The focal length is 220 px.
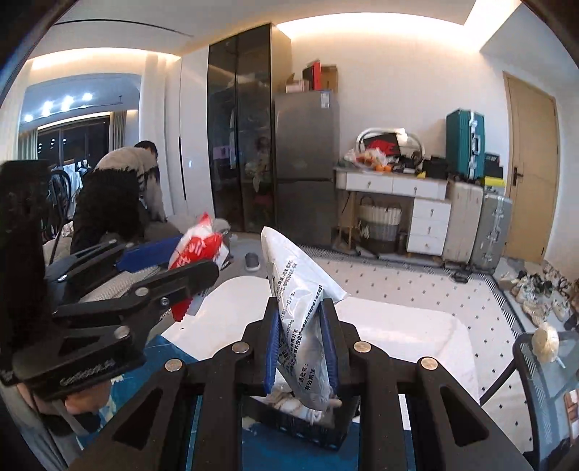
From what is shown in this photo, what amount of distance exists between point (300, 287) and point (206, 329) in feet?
1.134

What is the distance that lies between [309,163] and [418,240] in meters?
1.331

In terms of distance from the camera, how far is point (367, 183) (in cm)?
200.8

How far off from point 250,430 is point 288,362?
24.2cm

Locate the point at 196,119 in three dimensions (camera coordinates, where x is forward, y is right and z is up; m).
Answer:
(2.559, -1.462, 1.875)

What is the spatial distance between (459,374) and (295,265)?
0.383m

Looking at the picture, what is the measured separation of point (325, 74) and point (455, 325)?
2474mm

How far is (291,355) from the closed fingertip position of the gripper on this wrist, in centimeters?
3.0

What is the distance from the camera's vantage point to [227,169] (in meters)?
2.657

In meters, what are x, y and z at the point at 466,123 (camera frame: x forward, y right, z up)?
(1.298, 1.489, 1.116)

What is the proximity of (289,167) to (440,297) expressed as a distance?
187.0 centimetres

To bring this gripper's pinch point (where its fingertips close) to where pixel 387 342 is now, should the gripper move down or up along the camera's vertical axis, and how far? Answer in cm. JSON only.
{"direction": "down", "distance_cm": 15.5}

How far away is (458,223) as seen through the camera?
1.732 metres

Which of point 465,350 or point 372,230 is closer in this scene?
point 465,350

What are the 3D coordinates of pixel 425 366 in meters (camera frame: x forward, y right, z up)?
(0.061, 0.045, -0.041)

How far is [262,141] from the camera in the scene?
2209 millimetres

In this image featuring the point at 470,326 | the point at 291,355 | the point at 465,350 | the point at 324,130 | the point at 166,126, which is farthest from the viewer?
the point at 166,126

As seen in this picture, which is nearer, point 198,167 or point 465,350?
point 465,350

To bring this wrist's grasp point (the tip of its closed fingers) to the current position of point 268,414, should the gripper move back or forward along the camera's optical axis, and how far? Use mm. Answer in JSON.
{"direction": "forward", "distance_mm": 109}

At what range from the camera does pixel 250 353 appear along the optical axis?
0.072 m

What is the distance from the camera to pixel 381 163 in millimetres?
1822

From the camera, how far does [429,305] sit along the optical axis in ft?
5.205

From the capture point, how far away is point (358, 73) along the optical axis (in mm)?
1725

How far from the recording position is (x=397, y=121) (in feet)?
6.050

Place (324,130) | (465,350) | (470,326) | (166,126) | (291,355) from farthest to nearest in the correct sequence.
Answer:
1. (166,126)
2. (324,130)
3. (470,326)
4. (465,350)
5. (291,355)

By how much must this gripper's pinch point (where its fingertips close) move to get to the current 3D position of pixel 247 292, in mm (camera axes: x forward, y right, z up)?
(344, -111, -56)

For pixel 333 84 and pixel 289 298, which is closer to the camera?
pixel 289 298
